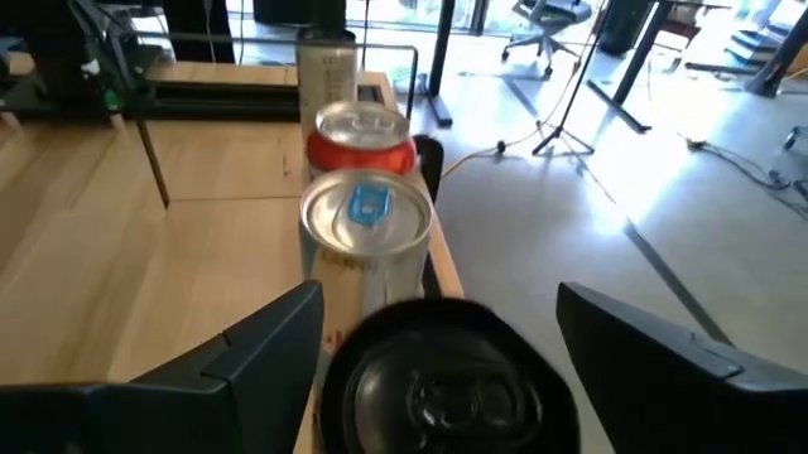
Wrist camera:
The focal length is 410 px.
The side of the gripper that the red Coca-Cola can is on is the left.
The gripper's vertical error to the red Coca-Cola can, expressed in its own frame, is 2.3 centimeters up.
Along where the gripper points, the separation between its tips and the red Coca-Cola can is 13.4 centimeters.
